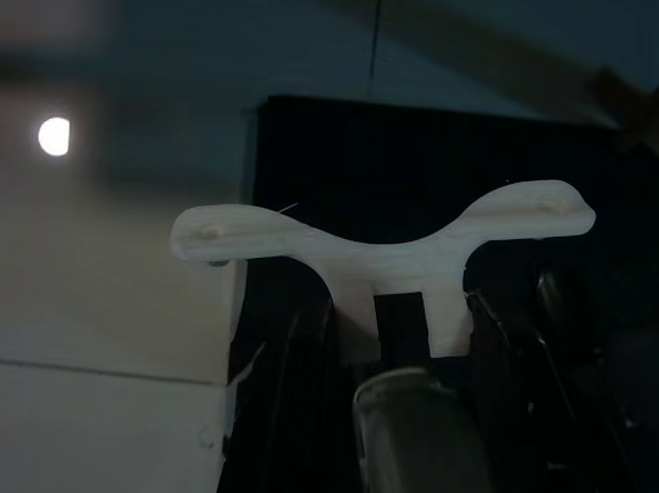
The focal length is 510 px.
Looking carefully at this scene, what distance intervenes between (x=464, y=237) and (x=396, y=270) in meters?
0.02

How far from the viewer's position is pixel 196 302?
2.128ft

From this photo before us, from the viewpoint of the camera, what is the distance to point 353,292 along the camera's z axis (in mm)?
106

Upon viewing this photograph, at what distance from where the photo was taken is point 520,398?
0.08m

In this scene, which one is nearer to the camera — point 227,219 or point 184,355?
point 227,219

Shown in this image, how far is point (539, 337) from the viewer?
0.08 meters

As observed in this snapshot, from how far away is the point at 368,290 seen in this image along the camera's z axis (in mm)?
106

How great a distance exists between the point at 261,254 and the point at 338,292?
0.02 meters

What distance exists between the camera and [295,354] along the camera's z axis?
0.08 meters

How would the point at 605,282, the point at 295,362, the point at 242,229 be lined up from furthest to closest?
the point at 605,282, the point at 242,229, the point at 295,362

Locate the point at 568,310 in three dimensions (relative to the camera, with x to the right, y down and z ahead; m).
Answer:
(0.302, 0.082, 0.632)

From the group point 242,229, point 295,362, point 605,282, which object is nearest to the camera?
point 295,362

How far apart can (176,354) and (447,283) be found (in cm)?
59.6

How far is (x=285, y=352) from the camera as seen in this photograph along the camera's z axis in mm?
85

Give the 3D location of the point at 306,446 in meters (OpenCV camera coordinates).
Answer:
(-0.003, 0.027, 0.070)

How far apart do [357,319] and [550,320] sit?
0.60 metres

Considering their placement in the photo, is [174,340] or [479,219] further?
[174,340]

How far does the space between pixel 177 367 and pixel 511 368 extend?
0.62m

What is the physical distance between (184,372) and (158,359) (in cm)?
3.7

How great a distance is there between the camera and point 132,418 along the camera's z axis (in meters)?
0.65

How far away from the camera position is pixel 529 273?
64.0cm

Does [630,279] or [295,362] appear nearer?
[295,362]

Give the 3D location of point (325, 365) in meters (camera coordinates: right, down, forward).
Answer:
(-0.001, 0.020, 0.085)
